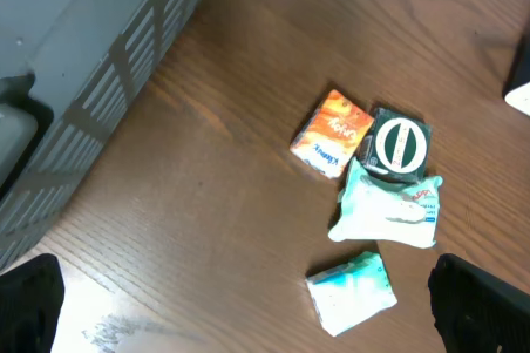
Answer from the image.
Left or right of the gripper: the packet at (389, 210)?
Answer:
right
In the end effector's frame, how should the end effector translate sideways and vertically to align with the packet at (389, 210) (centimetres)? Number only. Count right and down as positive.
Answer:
(14.1, 14.7)
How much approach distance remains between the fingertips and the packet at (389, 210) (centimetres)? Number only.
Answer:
22.9
